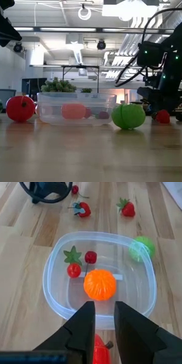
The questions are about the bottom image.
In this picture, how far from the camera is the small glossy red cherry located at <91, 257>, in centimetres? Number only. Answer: 36
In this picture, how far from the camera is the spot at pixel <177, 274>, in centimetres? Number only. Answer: 38
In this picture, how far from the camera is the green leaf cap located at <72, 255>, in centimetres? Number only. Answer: 38
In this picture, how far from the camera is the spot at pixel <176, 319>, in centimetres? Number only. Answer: 32
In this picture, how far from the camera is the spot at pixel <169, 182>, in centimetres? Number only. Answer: 58
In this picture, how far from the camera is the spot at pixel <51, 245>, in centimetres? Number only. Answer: 39
